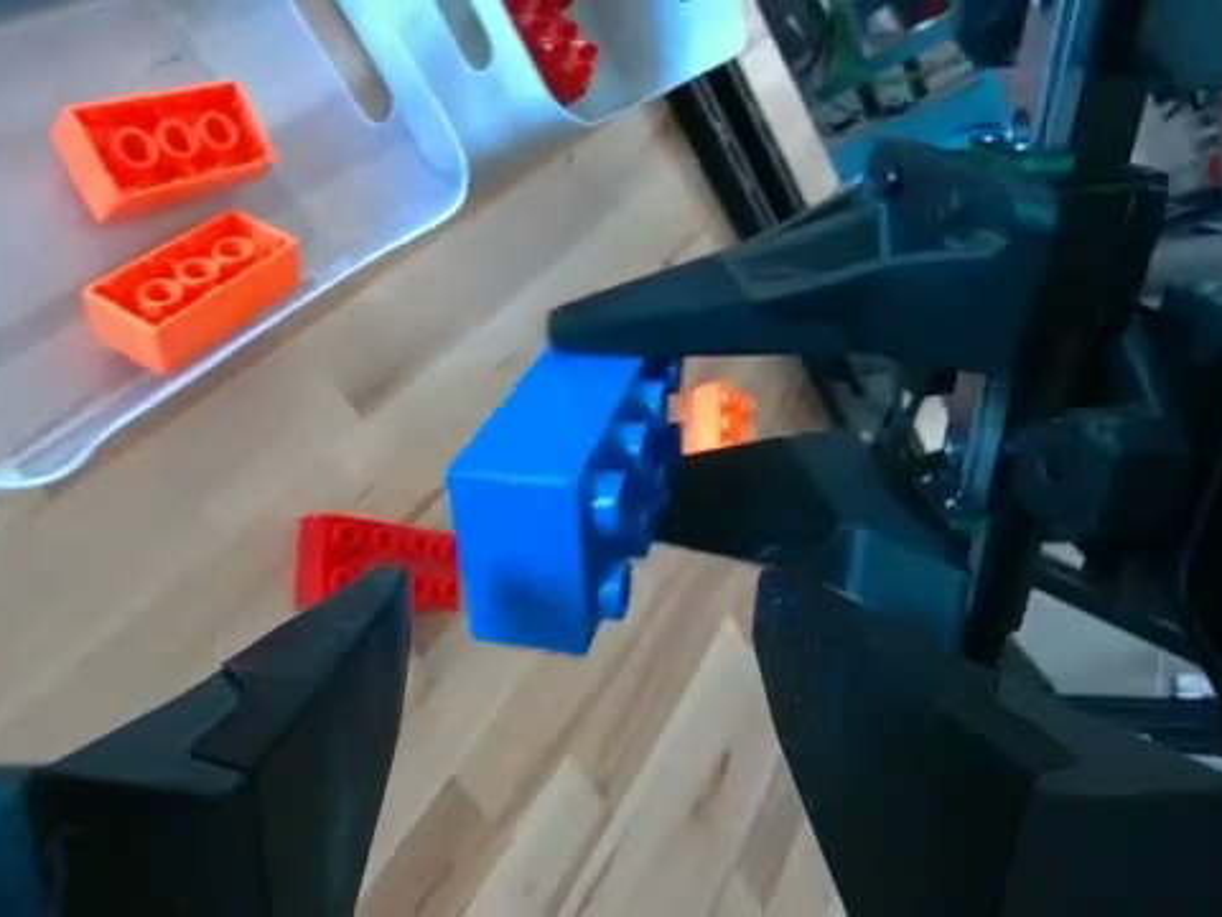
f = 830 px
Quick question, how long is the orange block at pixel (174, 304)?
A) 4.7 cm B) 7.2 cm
B
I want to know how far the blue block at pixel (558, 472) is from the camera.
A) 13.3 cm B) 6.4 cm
A
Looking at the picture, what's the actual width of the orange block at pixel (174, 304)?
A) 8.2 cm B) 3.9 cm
B
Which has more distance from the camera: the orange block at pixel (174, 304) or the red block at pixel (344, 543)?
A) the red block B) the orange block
A
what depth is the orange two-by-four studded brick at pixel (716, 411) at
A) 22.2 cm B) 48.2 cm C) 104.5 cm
B
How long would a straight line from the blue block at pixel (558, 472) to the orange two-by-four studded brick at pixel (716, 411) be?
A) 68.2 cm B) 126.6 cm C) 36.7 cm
C
